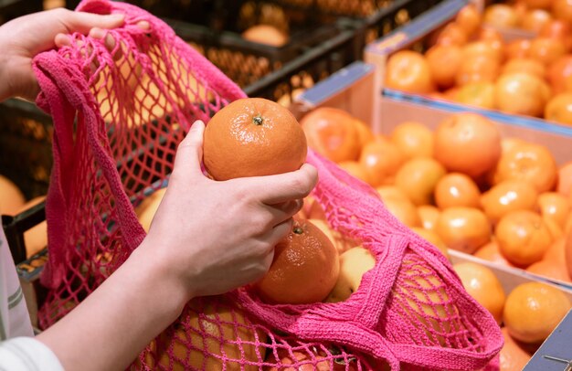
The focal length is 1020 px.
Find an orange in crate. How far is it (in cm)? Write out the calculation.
Position in the image: (467, 143)
Edge pixels: (435, 132), (500, 154)
Span in the image = √((500 - 435)² + (154 - 132)²) = 69 px
Actual span ≈ 8.5 cm
Distance from the camera = focal length · actual span / span in the image = 1020 · 8.5 / 69 = 125.7 cm
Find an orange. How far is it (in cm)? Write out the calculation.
Position in the image: (253, 140)
Edge pixels: (203, 145), (304, 135)
Span in the image = √((304 - 203)² + (145 - 135)²) = 101 px
Actual span ≈ 8.1 cm
Distance from the camera = focal length · actual span / span in the image = 1020 · 8.1 / 101 = 81.8 cm
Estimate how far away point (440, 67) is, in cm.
151.7
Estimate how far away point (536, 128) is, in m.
1.33
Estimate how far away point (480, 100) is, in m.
1.41
